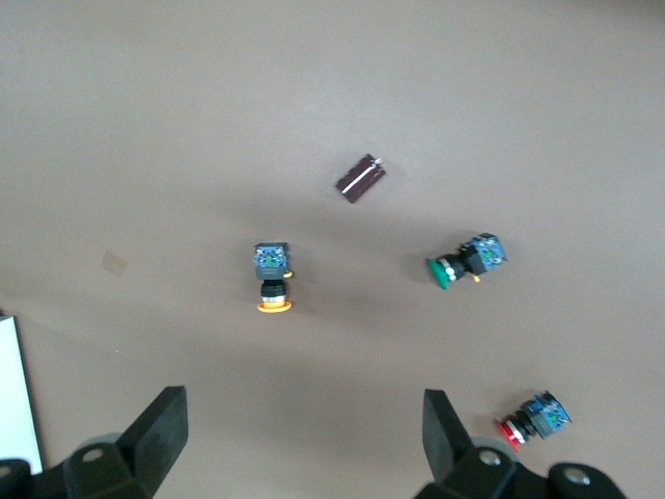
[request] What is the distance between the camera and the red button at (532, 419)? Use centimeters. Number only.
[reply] 48.0
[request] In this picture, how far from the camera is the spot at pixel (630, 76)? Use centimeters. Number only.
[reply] 42.3
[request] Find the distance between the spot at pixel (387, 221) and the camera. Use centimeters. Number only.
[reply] 46.7
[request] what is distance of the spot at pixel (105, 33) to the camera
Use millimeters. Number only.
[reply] 441
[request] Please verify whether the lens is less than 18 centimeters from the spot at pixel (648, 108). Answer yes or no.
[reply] No.
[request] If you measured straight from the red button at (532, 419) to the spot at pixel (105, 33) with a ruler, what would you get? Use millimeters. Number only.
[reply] 663
